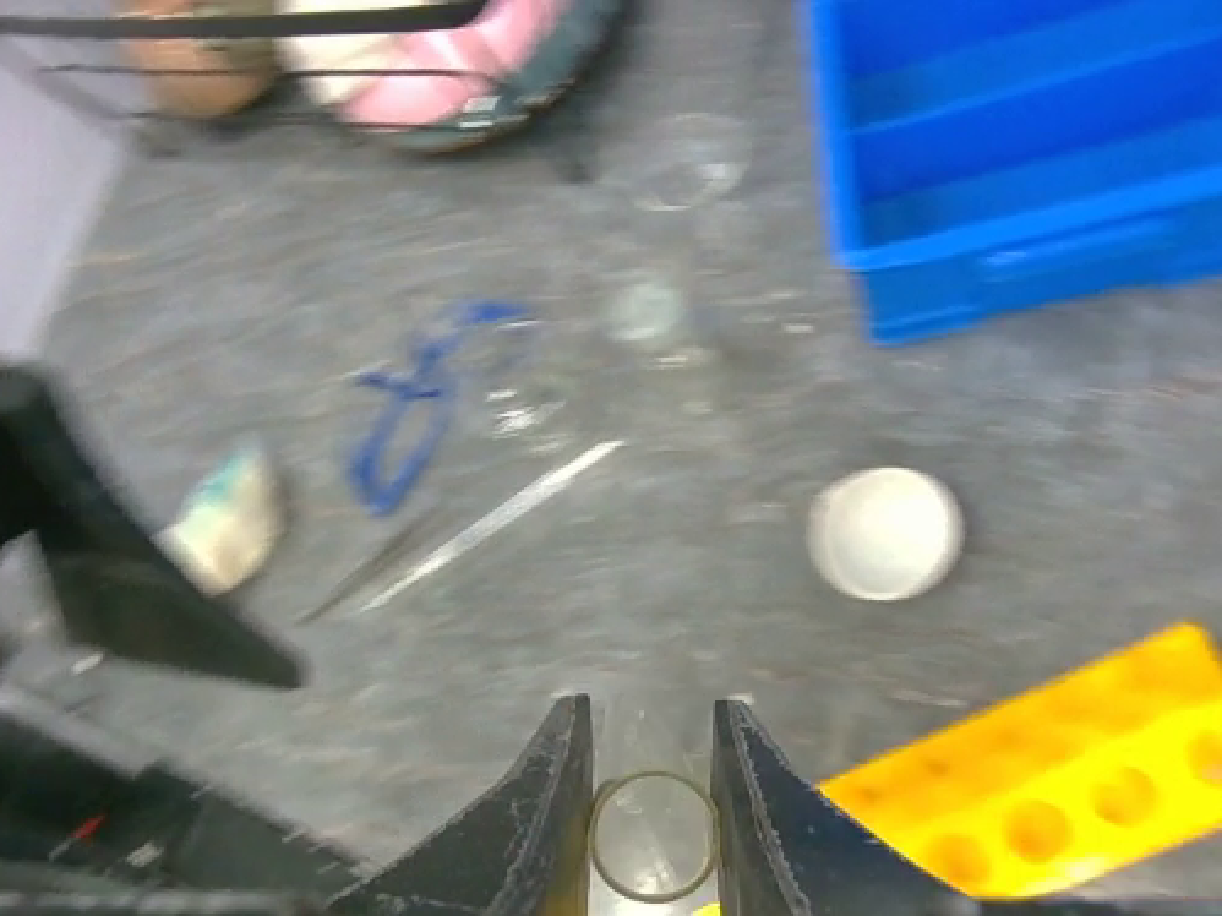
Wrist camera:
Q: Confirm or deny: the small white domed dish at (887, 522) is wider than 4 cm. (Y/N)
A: Y.
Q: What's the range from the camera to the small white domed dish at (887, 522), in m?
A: 0.463 m.
